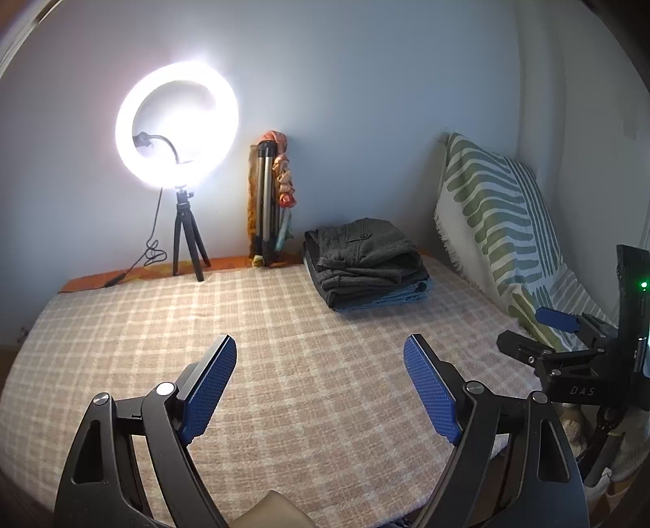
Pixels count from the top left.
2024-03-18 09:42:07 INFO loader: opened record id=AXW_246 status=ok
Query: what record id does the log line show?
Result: AXW_246
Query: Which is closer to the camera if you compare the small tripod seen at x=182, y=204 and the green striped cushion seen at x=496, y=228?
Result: The small tripod.
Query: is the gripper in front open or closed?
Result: wide open
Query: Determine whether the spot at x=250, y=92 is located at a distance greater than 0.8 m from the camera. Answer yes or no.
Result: No.
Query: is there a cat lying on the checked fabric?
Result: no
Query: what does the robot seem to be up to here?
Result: it looks like it's folding or stacking clothes, though that's not certain from one photo.
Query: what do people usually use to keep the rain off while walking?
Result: an umbrella
